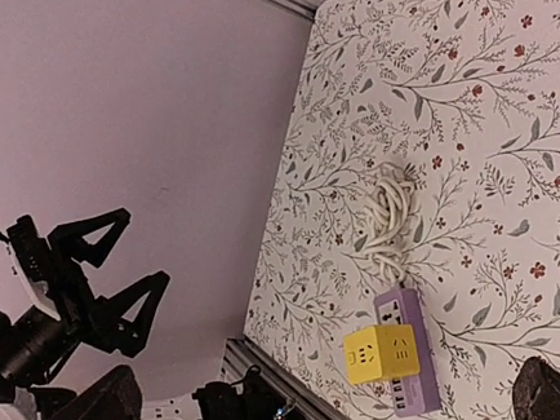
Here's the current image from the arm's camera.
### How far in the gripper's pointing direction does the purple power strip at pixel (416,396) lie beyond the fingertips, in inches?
Approx. 9.4 inches.

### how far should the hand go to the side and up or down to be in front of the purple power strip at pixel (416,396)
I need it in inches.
4.2 inches right, 13.4 inches down.

